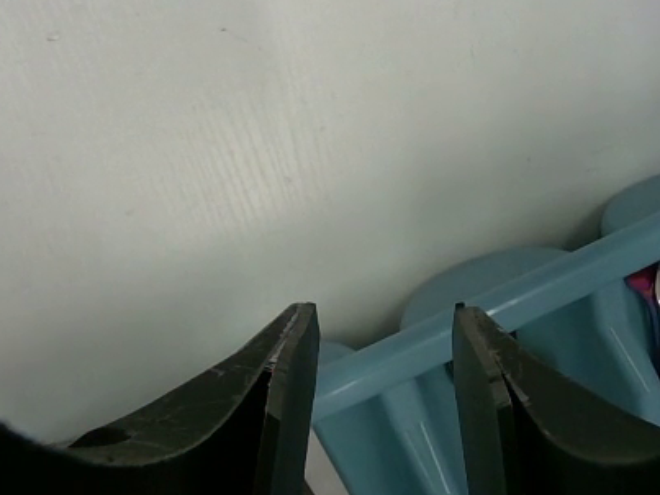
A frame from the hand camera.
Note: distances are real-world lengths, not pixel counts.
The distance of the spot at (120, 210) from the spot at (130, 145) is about 31 mm.
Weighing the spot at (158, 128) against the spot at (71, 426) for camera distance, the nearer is the spot at (158, 128).
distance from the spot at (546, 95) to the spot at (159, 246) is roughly 209 mm
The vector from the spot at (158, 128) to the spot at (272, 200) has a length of 62 mm.
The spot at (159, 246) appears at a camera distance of 310 mm.
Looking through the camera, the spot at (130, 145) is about 290 mm away.
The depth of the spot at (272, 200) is 315 mm.
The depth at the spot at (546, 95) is 328 mm.
